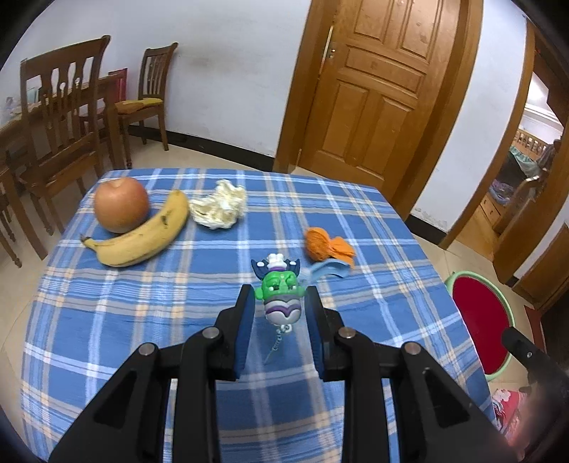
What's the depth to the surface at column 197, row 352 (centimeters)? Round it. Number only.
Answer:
6
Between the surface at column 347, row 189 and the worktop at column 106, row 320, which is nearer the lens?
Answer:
worktop at column 106, row 320
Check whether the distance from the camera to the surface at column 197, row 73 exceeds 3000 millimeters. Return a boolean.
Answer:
false
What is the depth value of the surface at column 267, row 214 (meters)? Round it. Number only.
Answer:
0.30
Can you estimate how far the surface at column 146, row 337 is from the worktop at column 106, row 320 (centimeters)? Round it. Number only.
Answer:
5
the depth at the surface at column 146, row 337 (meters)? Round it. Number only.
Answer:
0.15
